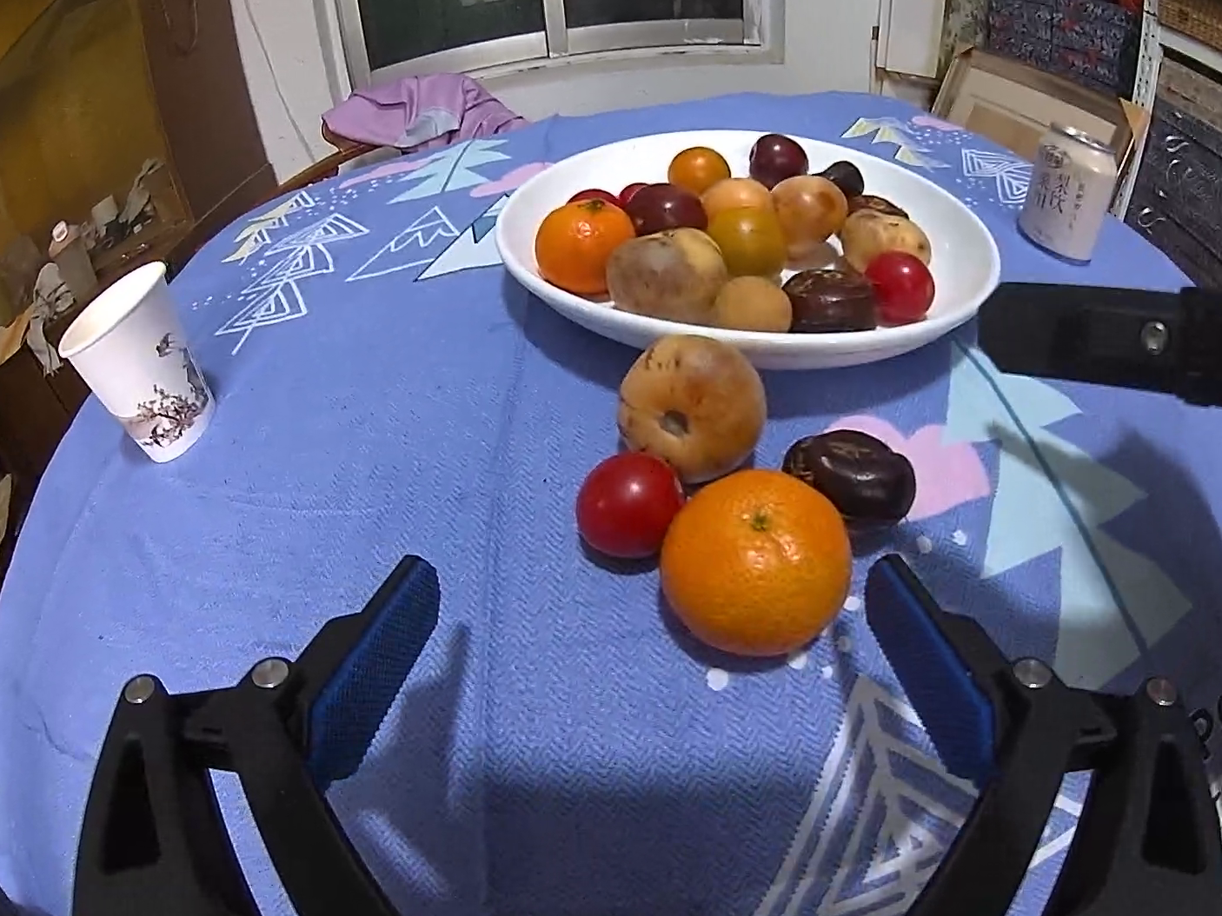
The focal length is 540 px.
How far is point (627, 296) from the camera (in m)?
0.194
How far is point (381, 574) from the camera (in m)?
0.151
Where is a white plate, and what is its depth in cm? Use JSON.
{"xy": [962, 250], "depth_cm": 23.9}
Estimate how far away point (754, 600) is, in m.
0.111
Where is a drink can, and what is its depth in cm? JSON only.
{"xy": [1066, 194], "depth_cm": 25.6}
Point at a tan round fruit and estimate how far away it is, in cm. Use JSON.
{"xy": [692, 407], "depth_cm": 15.1}
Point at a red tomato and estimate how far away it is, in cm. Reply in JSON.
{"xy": [629, 504], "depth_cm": 13.9}
